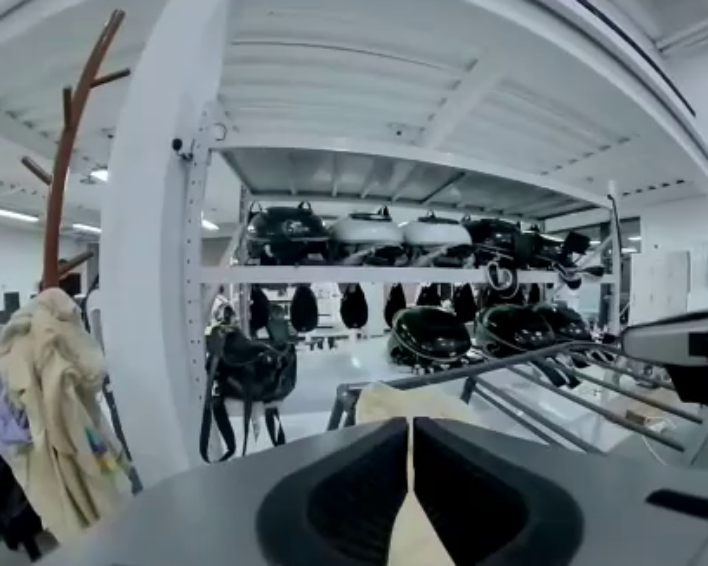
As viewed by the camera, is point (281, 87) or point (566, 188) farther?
point (281, 87)

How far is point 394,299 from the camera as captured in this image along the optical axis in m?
1.48

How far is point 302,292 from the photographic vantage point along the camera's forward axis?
4.696ft

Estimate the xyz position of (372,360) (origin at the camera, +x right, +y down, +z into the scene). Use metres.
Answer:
(0.080, 0.367, 1.214)

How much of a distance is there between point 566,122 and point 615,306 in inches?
76.34

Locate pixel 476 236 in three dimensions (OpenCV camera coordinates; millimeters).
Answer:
(540, -211, 1078)

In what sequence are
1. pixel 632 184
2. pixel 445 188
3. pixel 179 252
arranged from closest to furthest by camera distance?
1. pixel 179 252
2. pixel 445 188
3. pixel 632 184

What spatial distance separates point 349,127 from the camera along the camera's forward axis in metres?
2.41

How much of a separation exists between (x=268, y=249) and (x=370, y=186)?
0.68 metres

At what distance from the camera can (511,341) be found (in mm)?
1081

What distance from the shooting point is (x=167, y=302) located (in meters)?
0.69

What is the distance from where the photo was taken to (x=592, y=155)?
215.8 centimetres

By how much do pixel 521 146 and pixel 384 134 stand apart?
1.55m

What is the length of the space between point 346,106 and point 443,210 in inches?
55.22

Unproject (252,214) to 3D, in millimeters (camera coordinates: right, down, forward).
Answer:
(-551, -366, 1392)

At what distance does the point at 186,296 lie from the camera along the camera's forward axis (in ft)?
2.52

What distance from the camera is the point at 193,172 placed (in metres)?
0.77

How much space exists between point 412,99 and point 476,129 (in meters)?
0.78

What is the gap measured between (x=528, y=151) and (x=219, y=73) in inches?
121.32

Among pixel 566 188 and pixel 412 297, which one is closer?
pixel 566 188

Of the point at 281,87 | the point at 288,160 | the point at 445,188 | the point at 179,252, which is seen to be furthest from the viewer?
the point at 281,87

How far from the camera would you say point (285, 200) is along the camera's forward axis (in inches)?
55.09

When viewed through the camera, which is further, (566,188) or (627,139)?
(627,139)
